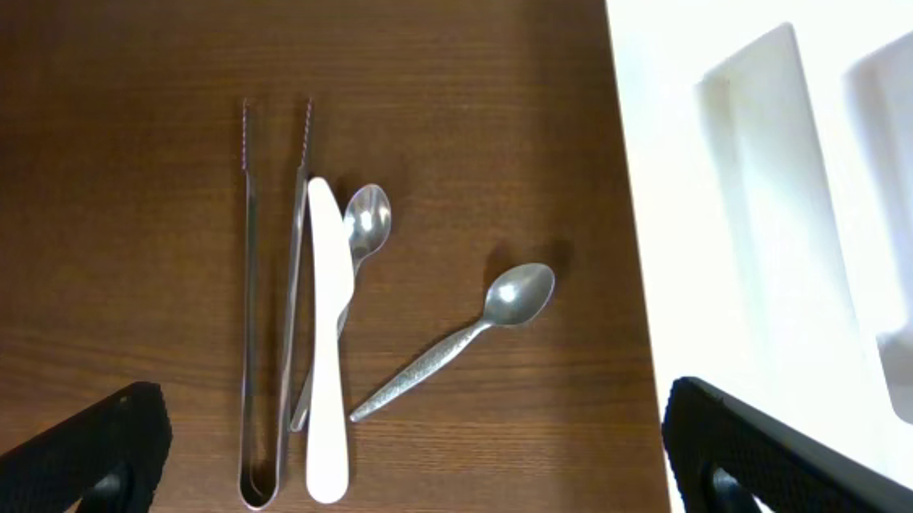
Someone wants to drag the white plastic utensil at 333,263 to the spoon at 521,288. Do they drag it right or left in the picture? right
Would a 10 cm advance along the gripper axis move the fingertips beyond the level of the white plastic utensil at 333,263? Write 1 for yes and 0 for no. 0
